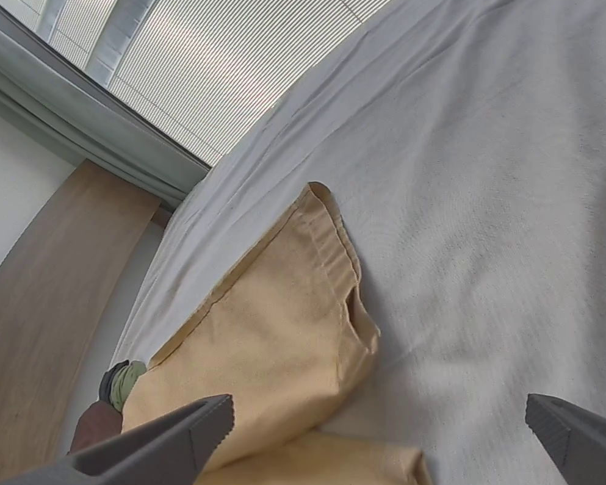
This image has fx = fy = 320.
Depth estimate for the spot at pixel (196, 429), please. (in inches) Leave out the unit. 3.1
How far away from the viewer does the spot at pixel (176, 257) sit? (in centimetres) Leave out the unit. 81.8
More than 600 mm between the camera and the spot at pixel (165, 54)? Yep
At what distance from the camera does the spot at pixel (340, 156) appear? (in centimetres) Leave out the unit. 34.7
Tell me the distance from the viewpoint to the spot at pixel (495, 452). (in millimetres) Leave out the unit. 92
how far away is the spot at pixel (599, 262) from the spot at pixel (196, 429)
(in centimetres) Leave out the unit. 15.3
